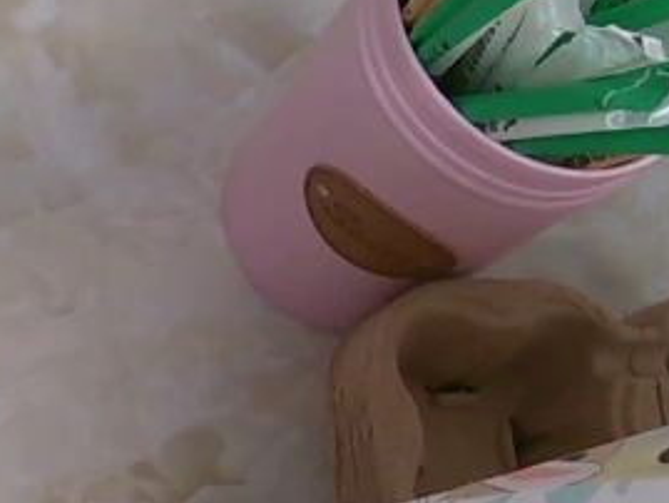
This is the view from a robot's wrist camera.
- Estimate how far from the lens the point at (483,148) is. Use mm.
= 281
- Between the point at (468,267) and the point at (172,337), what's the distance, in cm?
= 11.9
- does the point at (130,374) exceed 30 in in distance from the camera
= No.
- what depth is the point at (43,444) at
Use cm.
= 35.0
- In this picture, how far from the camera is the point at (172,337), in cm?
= 38.6
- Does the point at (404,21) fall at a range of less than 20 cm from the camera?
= No.
